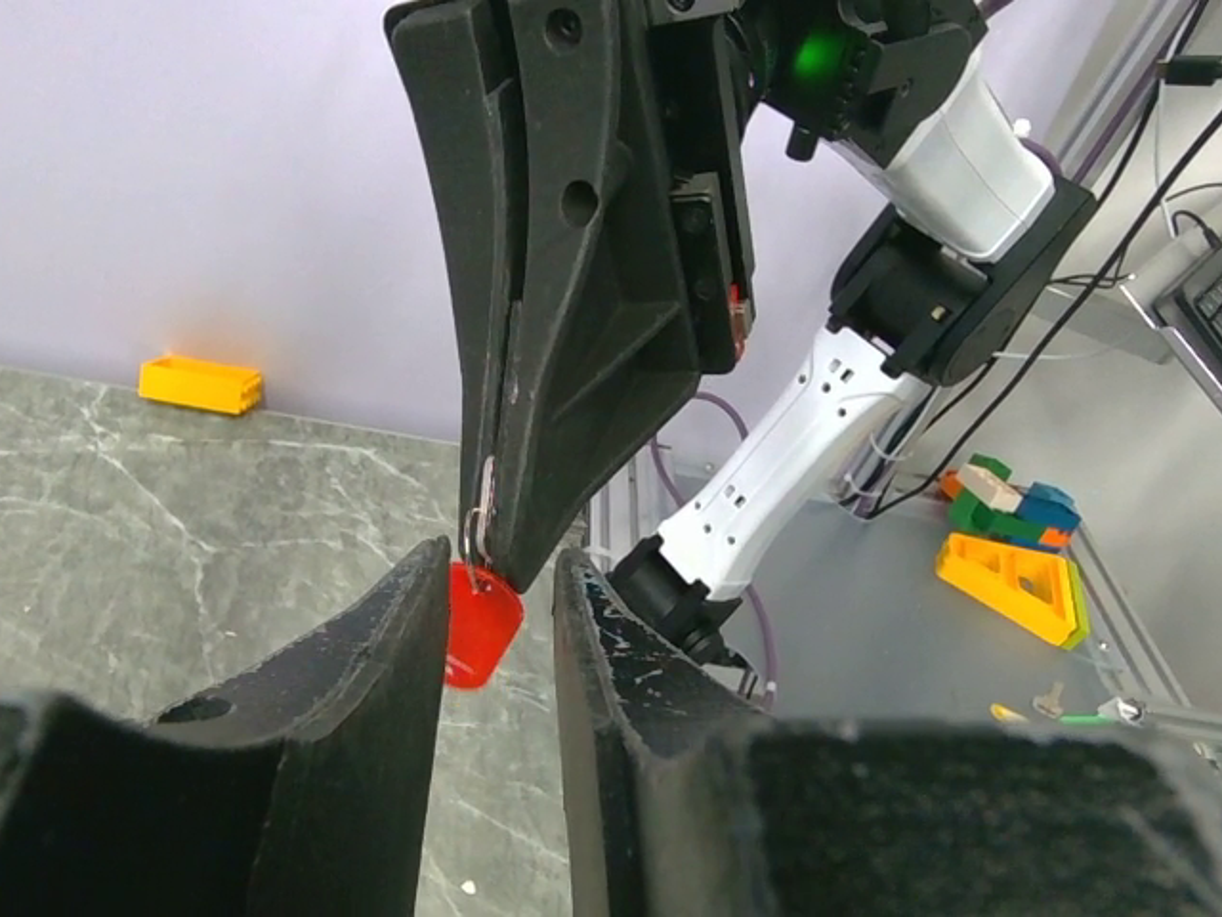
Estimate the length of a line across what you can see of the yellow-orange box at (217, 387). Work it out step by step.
True size ≈ 11.4 cm
Opposite edges: (140, 373), (262, 395)
Size in the image = √((262 − 140)² + (395 − 373)²) = 124 px
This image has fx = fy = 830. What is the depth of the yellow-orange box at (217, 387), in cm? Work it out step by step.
Depth = focal length × true size / size in the image = 830 × 11.4 / 124 = 76.3 cm
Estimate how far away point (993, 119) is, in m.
0.369
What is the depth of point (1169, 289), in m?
0.565
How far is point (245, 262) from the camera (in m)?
0.766
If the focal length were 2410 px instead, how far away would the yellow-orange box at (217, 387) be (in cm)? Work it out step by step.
Depth = focal length × true size / size in the image = 2410 × 11.4 / 124 = 221.6 cm
